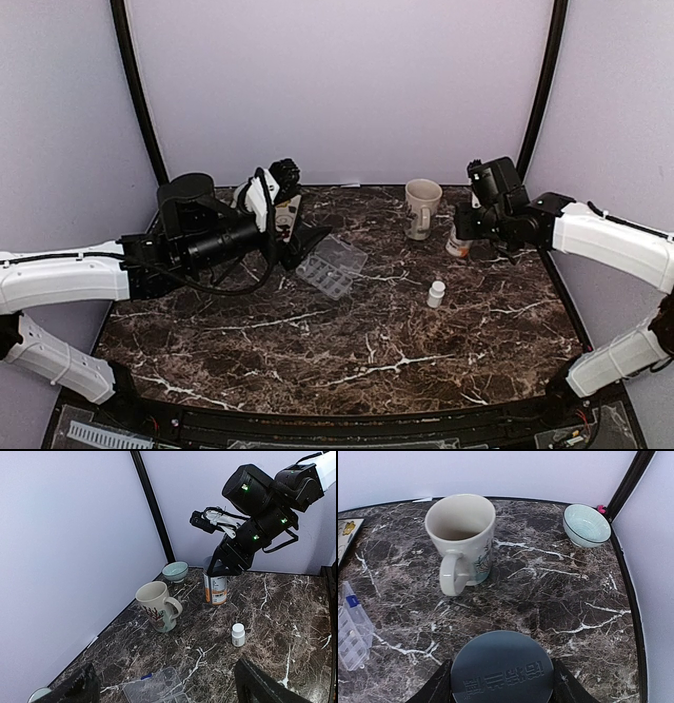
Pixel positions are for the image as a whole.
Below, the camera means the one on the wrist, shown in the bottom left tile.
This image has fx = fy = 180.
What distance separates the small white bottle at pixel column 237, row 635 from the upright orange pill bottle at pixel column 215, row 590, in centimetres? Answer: Roughly 12.2 cm
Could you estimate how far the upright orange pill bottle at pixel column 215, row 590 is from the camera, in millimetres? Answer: Roughly 399 mm
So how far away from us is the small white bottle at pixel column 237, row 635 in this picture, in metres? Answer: Roughly 0.386 m
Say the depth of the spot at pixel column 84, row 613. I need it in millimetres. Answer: Roughly 592 mm
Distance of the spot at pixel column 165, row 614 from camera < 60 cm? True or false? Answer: True
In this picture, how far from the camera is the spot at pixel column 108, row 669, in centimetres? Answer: Roughly 46.5 cm
